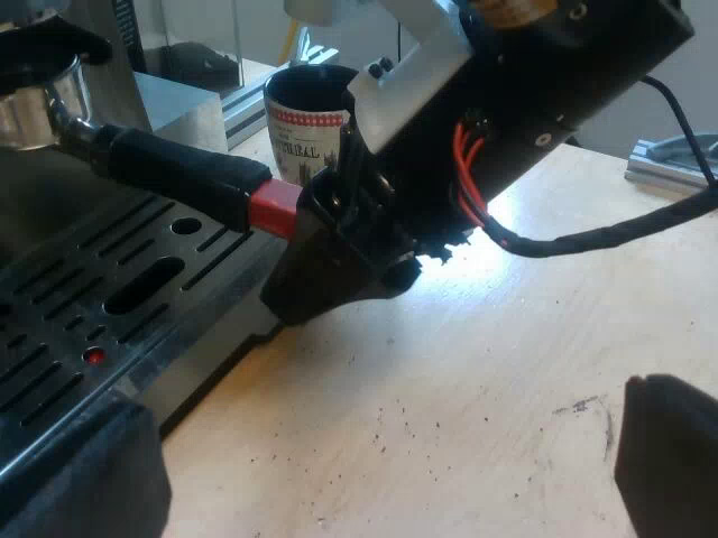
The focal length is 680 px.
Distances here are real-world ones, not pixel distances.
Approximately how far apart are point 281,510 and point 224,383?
93mm

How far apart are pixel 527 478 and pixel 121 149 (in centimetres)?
26.0

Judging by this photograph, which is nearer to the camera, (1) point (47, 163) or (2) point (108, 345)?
(2) point (108, 345)

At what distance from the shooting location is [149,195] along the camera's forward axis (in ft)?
1.490

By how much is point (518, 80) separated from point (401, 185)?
0.208 feet

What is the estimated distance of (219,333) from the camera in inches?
15.20

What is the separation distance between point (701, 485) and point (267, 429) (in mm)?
307

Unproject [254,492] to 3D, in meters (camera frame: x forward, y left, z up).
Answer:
(0.349, 0.058, -0.106)

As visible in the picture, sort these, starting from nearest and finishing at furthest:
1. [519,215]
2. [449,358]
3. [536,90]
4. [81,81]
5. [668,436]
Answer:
[668,436], [536,90], [81,81], [449,358], [519,215]

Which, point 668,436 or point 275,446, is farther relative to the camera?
point 275,446

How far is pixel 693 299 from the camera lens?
0.475 metres

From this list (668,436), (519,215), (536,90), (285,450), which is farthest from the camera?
(519,215)

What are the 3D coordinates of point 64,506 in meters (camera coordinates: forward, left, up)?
(0.085, 0.038, -0.027)

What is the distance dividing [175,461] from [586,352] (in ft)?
0.837

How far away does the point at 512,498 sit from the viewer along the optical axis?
0.351 meters

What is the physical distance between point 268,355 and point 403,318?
0.304 feet

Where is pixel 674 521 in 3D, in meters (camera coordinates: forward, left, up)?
(0.103, -0.046, -0.035)

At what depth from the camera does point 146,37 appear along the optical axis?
0.654 meters

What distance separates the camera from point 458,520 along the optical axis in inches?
13.38

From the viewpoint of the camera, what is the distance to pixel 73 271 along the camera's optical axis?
0.399m

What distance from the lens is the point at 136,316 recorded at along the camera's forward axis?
0.372 m

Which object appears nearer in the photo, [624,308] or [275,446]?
[275,446]

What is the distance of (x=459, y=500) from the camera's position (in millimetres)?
348
